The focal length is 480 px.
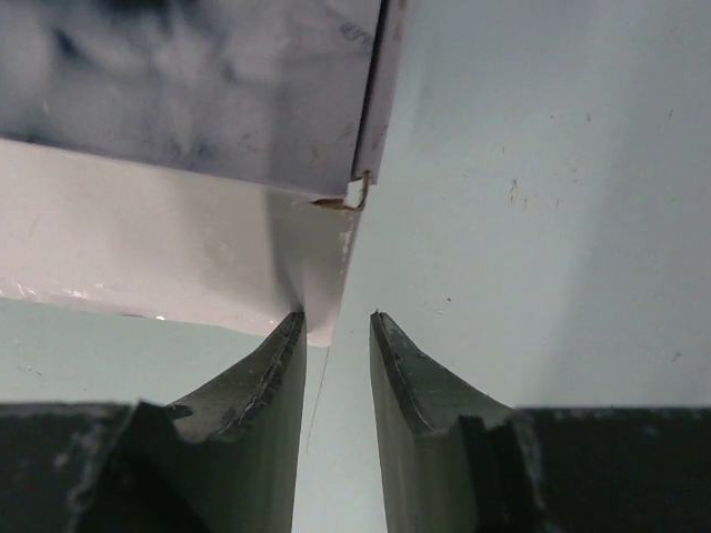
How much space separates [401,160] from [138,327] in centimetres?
14.0

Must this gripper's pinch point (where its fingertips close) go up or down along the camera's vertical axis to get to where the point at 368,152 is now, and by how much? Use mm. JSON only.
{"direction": "up", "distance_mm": 48}

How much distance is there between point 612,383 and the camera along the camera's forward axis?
0.719 ft

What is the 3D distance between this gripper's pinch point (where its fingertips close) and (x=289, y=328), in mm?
27

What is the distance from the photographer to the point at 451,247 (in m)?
0.203

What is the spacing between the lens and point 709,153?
0.626 ft

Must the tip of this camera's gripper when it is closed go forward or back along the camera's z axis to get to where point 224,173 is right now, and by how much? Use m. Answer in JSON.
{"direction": "back", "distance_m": 0.027}

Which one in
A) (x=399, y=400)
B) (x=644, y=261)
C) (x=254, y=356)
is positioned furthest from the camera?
(x=644, y=261)

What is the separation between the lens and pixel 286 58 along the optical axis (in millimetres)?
116

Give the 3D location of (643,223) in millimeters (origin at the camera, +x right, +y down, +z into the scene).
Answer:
(118, -18, 199)

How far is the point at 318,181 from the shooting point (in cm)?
12.4

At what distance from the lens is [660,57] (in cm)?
18.2

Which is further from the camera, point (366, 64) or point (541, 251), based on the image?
point (541, 251)

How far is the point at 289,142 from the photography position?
12.1cm

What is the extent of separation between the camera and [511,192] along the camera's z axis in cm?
19.6

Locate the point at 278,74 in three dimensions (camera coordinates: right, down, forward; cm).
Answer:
(-1.9, -4.7, 11.7)

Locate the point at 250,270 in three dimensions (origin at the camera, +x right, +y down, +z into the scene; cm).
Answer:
(-3.1, 0.1, 13.9)

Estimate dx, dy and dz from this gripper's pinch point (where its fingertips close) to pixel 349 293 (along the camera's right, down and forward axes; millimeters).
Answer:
(3, -6, 61)

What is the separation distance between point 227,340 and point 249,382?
135 millimetres

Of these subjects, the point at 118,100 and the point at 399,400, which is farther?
the point at 118,100

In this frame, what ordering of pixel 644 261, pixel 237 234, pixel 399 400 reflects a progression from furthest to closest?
1. pixel 644 261
2. pixel 237 234
3. pixel 399 400

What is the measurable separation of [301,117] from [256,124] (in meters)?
0.012

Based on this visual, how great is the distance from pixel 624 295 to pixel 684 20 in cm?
10.7

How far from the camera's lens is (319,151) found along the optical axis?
0.122m

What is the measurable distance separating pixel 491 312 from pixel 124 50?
6.59 inches

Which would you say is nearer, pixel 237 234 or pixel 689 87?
pixel 237 234

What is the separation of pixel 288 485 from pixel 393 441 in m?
0.027
